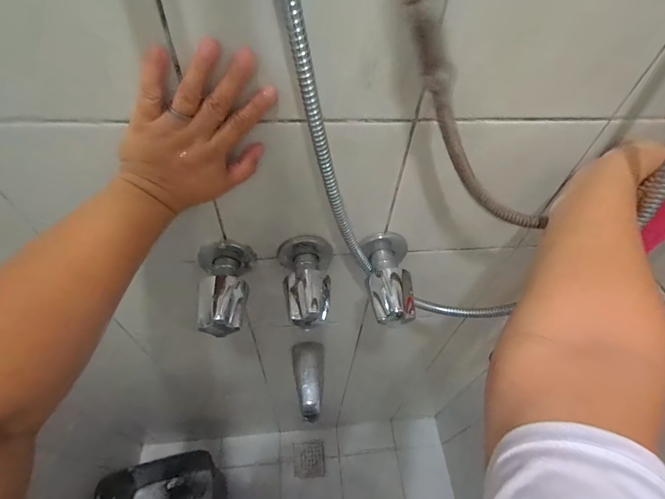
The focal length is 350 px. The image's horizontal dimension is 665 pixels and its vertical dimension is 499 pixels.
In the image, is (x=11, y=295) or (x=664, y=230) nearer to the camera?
(x=11, y=295)

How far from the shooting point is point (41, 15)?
33.5 centimetres

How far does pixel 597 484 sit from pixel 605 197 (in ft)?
0.809

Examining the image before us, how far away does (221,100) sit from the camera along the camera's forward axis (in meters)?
0.280

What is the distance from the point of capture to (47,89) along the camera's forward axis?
381 mm

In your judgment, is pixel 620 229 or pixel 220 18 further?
pixel 620 229

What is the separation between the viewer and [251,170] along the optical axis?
0.331 meters

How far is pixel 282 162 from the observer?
0.351m

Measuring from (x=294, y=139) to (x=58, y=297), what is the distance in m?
0.226

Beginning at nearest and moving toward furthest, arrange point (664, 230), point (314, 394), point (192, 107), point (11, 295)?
point (11, 295) → point (192, 107) → point (664, 230) → point (314, 394)

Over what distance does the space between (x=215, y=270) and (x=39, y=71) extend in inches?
10.70

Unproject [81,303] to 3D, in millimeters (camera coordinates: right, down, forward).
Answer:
(-190, 41, 264)

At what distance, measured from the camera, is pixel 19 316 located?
0.232 m

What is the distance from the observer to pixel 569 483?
169mm

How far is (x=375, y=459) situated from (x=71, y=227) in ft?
3.955

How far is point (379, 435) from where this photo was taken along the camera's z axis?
1.191 meters

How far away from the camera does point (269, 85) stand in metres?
0.281

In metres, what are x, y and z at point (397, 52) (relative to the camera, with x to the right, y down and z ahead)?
(0.051, -0.157, 0.278)

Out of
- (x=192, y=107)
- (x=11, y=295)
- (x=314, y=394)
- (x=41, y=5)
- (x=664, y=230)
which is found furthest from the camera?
(x=314, y=394)

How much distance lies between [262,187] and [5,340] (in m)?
0.242

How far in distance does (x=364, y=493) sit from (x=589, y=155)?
1179 mm

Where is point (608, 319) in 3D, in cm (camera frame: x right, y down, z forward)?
(18.5, 4.7, 23.4)

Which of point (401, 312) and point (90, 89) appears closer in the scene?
point (401, 312)
